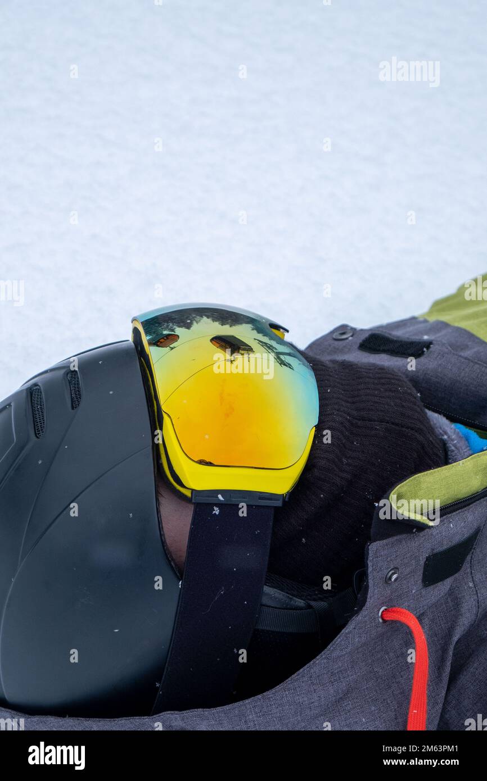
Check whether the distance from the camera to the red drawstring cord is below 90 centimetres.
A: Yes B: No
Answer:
A
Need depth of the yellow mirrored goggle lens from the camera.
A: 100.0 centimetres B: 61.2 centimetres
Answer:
B
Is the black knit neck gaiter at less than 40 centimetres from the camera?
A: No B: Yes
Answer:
A
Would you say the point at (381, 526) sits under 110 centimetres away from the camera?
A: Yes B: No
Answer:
A
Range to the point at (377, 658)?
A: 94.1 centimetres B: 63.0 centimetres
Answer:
B
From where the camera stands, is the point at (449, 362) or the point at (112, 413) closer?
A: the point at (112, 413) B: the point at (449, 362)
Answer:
A
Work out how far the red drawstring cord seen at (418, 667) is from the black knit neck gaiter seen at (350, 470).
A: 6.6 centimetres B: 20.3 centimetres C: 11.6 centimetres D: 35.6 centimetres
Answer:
C
